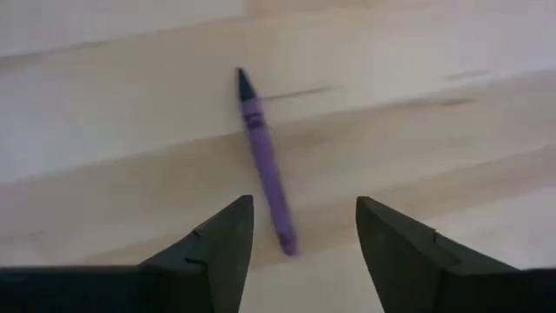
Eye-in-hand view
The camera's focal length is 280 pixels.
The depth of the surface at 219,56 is 0.116 m.
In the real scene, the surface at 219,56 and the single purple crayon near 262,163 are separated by 0.050 m, point to point.
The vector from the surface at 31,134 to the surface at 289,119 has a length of 0.107 m.
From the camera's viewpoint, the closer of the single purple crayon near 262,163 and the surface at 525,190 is the single purple crayon near 262,163.
